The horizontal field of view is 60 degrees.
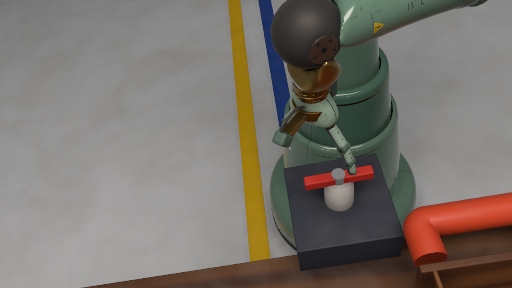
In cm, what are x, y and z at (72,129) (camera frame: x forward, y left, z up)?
(204.9, 84.5, 6.7)

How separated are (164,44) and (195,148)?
30.95 inches

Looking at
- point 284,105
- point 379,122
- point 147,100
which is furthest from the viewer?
point 147,100

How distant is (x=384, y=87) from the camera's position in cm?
104.8

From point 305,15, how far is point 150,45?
2140 millimetres

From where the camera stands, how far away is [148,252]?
1.572 metres

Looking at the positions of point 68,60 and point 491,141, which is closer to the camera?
point 491,141

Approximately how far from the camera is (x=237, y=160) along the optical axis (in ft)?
5.831

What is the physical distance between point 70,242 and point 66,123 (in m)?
0.663

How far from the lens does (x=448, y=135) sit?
1694mm

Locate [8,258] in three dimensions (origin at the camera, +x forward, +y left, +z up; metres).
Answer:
(1.649, 0.917, -0.424)

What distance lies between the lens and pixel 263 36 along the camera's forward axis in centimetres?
227.5

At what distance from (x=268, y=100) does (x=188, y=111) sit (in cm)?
36.4

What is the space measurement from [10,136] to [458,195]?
1.940 m

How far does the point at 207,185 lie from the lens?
1.721m

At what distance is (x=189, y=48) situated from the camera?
230.9cm

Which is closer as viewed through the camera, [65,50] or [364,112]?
[364,112]

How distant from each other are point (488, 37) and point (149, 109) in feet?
5.166

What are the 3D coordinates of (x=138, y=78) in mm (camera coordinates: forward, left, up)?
(2215, 585, 326)

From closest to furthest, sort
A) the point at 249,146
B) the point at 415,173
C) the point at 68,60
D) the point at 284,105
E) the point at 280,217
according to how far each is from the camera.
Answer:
the point at 280,217, the point at 415,173, the point at 249,146, the point at 284,105, the point at 68,60

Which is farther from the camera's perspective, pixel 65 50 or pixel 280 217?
pixel 65 50

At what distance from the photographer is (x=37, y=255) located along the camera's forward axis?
64.45 inches

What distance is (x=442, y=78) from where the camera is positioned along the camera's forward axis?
1.889m
